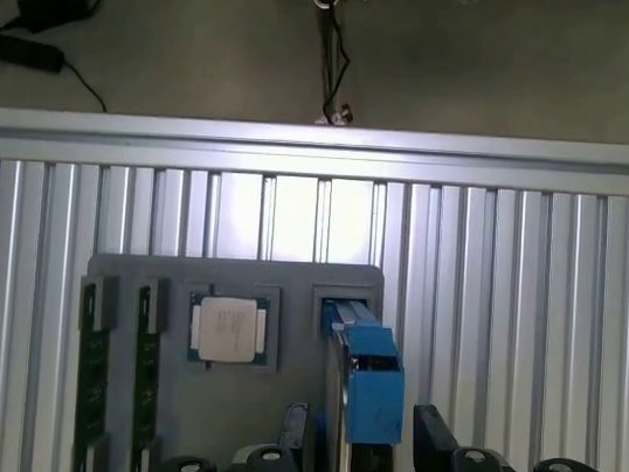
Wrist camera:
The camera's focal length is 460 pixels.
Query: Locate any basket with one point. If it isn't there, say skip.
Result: skip
